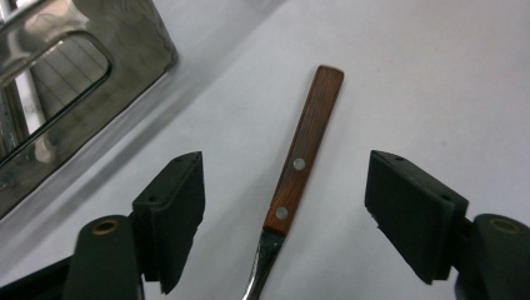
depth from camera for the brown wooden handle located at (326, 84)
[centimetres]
about 15 centimetres

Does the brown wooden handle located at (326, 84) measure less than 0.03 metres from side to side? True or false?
true

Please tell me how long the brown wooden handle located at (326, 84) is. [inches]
about 4 inches

